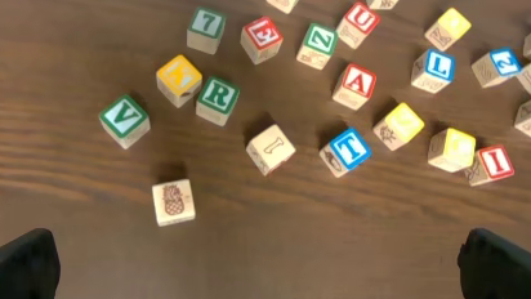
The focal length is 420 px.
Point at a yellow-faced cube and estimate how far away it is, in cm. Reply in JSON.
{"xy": [178, 77], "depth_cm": 37.3}
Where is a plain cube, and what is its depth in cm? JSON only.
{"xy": [173, 201], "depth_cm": 33.2}
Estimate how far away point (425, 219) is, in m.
0.395
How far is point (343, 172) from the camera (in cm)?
37.5
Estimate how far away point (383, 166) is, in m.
0.407
